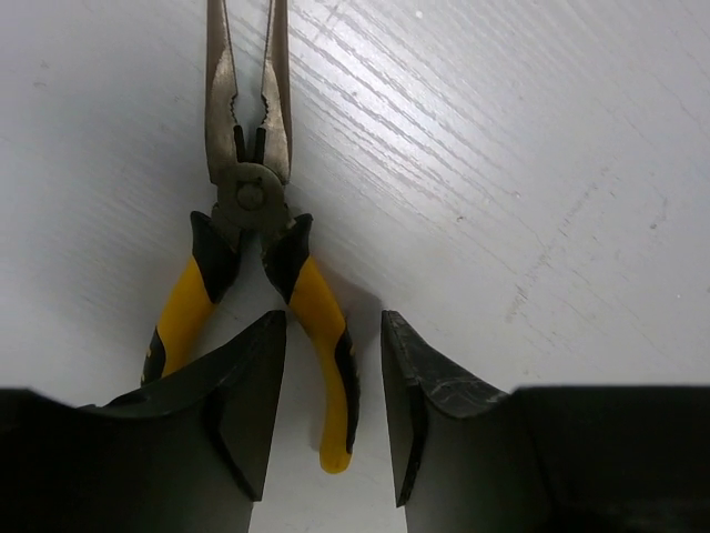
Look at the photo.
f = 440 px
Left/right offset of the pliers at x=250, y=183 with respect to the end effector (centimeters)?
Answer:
left: 2.2 centimeters
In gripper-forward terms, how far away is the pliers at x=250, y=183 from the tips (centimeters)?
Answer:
1.7 centimeters
